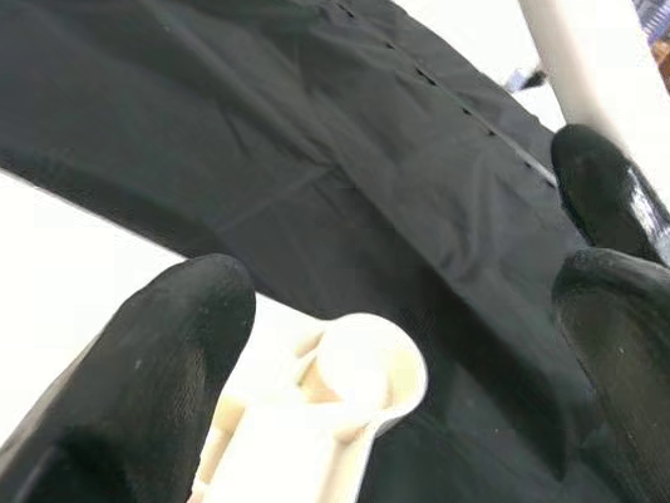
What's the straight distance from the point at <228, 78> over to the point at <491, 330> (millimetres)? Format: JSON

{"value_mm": 262}

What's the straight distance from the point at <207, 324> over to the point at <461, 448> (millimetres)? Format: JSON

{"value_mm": 206}

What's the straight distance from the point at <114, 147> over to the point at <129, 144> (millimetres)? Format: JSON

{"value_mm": 9}

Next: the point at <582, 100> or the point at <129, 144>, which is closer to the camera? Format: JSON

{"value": "point at <582, 100>"}

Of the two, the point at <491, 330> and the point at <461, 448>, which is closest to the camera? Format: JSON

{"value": "point at <461, 448>"}

